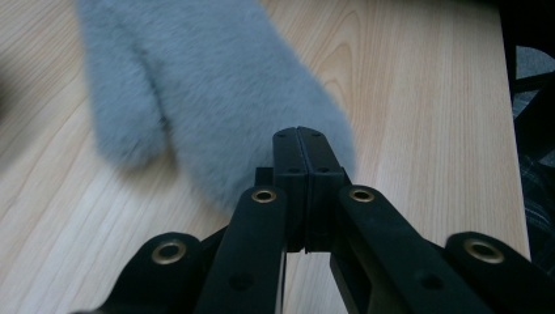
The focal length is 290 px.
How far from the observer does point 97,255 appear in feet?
0.377

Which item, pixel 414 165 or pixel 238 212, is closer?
pixel 238 212

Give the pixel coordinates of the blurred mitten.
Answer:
(195, 85)

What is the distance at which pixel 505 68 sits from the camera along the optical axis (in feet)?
0.684

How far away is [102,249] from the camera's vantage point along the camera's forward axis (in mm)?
116

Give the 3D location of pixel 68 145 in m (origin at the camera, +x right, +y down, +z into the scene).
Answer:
(-0.101, -0.005, 0.136)

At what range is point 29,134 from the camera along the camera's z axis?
0.136 meters

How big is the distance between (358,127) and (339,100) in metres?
0.021

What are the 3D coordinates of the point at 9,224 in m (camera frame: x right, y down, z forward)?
(-0.110, 0.028, 0.116)

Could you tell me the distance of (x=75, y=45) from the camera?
16.6 cm

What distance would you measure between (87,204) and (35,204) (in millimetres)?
20

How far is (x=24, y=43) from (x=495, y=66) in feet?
1.015

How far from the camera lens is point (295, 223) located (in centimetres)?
8.2

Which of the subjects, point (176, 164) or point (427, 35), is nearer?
point (176, 164)

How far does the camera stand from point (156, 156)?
0.137m

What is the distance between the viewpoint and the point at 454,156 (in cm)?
16.4

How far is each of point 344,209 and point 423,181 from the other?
10.5cm
